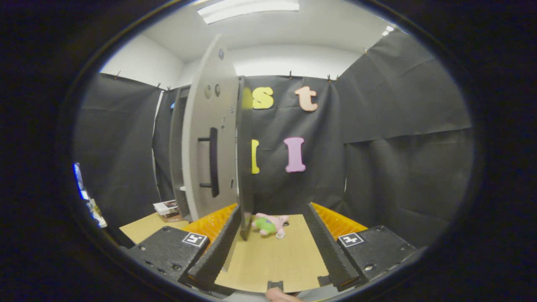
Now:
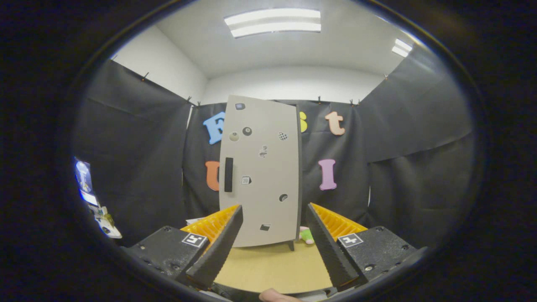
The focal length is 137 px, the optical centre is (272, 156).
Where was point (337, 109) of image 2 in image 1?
[310, 84]
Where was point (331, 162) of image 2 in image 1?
[299, 141]
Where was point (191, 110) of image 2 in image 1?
[161, 96]
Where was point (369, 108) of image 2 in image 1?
[346, 83]
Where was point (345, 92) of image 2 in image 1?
[321, 67]
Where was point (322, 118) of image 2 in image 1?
[292, 93]
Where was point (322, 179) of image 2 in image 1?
[288, 160]
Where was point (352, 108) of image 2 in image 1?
[329, 84]
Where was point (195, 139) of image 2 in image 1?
[164, 123]
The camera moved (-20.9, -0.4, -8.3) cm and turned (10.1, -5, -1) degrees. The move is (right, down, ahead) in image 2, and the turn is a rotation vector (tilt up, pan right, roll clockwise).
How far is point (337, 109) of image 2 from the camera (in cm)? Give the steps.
Match in image 1: (310, 84)
Lens distortion: too large to triangulate
Estimated depth ≈ 124.8 cm
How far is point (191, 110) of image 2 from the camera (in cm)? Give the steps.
Match in image 1: (161, 96)
Lens distortion: too large to triangulate
Estimated depth ≈ 128.8 cm
